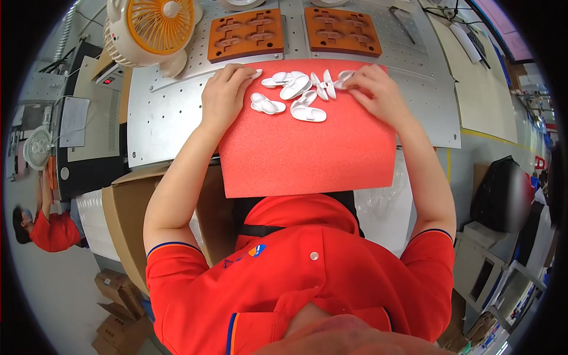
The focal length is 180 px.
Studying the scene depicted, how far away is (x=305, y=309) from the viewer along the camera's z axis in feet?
0.591

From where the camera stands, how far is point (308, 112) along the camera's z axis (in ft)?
0.959

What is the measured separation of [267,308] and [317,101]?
12.78 inches

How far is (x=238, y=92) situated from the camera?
0.275 meters

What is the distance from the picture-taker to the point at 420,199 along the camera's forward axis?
0.265 meters

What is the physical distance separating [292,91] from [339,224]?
28.0cm

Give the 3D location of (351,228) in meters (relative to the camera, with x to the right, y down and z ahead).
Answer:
(0.148, 0.090, 0.381)

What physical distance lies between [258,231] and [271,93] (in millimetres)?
282

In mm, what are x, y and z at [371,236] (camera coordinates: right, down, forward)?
(335, 189, 626)

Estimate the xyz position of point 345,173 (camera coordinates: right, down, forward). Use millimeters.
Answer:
(115, -27, 332)

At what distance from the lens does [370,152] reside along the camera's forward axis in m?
0.317

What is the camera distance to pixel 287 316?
0.531ft

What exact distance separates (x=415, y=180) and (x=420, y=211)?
0.206 ft

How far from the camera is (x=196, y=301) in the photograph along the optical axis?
16.2 centimetres

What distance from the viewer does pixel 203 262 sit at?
25.2 cm

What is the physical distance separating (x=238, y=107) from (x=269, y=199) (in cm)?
23.7

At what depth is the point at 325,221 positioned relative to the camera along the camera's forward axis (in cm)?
37.9
